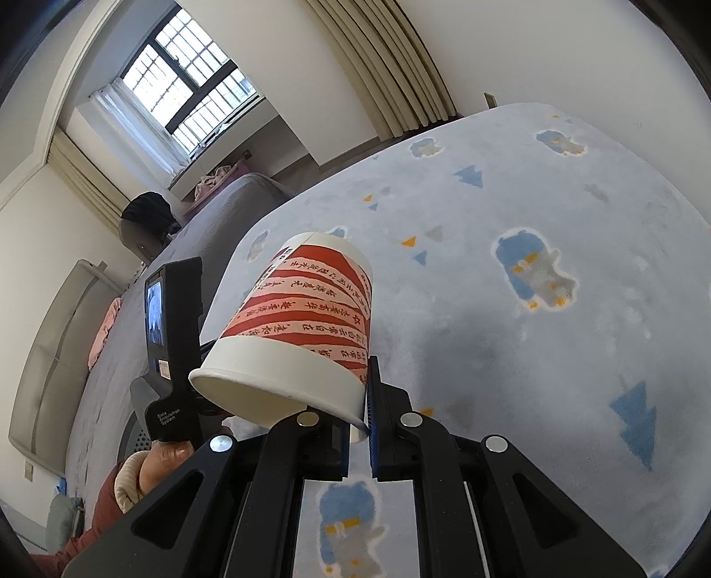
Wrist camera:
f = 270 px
Between point column 511, row 279 and point column 368, row 478, what's closest to the camera? Reply in plain English.
Comparing how far point column 511, row 279 and point column 368, row 478 are from the camera, the nearer is point column 368, row 478.
depth of point column 171, row 221
Round it. Reply in plain English.
The estimated depth of point column 171, row 221 from the camera is 169 centimeters.
please estimate depth for point column 329, row 118
Round it. Reply in plain English.
From the viewpoint of this photo, point column 329, row 118 is 153 centimeters away.
camera to point column 394, row 430 distance pls
Round it. Reply in plain English.
Point column 394, row 430 is at a depth of 8 centimeters.
